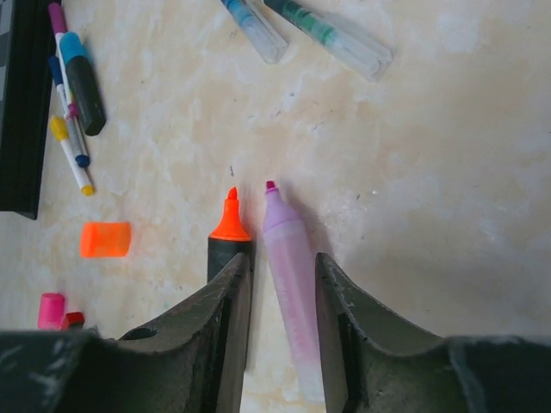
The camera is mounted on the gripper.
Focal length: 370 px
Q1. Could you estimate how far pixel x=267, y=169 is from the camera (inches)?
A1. About 7.9 in

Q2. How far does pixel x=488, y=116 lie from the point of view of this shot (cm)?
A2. About 13.0 cm

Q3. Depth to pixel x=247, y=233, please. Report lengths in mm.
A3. About 200 mm

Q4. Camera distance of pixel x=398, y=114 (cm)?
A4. About 15.3 cm

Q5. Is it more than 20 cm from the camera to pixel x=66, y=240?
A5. Yes

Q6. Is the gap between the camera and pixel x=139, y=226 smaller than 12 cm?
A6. No

